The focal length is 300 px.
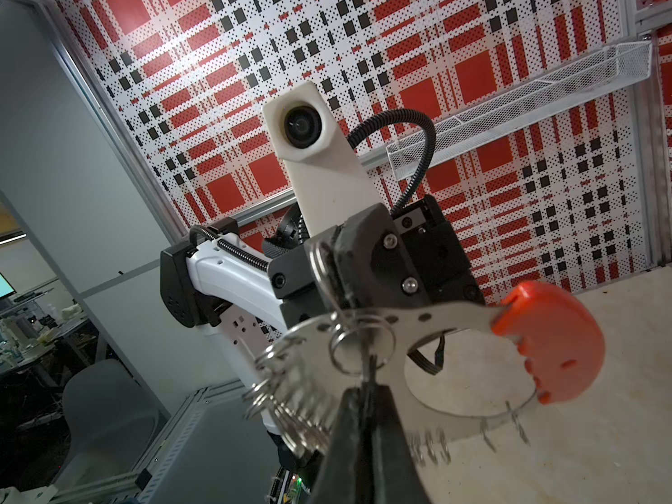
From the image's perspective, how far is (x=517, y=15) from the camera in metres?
0.52

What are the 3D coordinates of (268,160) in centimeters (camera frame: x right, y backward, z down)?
(-14.7, -69.4, -19.4)

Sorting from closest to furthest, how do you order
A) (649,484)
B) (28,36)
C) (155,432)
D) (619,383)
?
(649,484) < (619,383) < (28,36) < (155,432)

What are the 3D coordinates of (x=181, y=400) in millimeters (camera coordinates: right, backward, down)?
(-485, -1047, 442)

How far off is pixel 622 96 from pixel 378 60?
491 mm

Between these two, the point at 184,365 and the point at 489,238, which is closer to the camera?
the point at 489,238

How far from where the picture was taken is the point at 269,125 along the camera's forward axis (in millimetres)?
160

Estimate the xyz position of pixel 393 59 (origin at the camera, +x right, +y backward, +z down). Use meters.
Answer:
(0.116, -0.581, -0.359)

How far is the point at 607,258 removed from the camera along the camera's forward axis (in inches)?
25.67

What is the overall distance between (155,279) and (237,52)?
59.2 cm

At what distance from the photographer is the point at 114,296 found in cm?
93.1

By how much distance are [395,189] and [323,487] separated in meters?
0.65

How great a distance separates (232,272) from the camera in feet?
1.19

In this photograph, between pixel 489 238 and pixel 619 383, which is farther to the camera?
pixel 489 238

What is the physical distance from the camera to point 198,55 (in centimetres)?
63.7

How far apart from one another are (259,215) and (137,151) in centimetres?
30.4

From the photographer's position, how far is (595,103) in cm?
54.9

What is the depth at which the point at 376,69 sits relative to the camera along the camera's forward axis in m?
0.59

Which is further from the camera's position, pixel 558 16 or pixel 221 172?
pixel 221 172

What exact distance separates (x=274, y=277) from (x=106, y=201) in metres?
0.84

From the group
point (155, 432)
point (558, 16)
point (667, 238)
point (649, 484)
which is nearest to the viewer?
point (649, 484)

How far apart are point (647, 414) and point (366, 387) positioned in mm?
546

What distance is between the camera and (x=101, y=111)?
2.266ft
